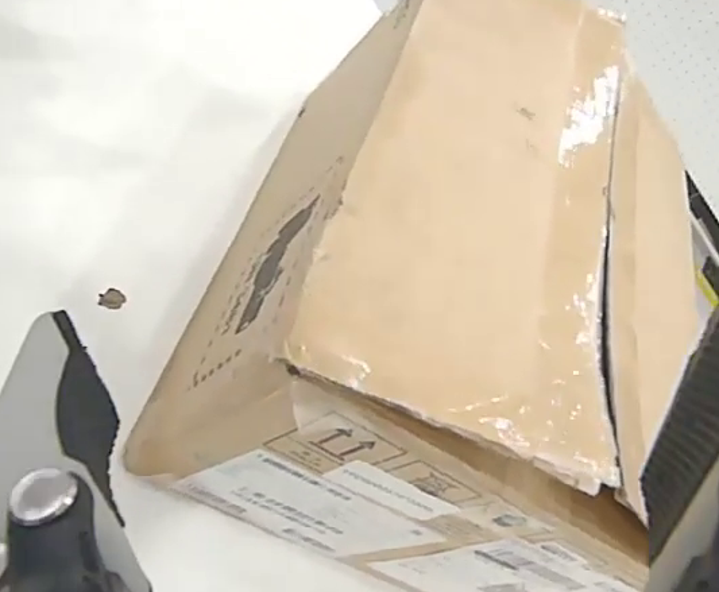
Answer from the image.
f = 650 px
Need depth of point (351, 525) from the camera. 31.2 cm
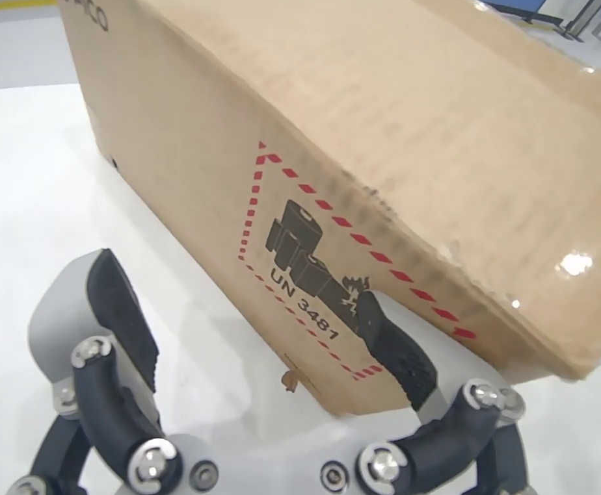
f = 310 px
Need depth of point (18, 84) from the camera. 107.3 cm
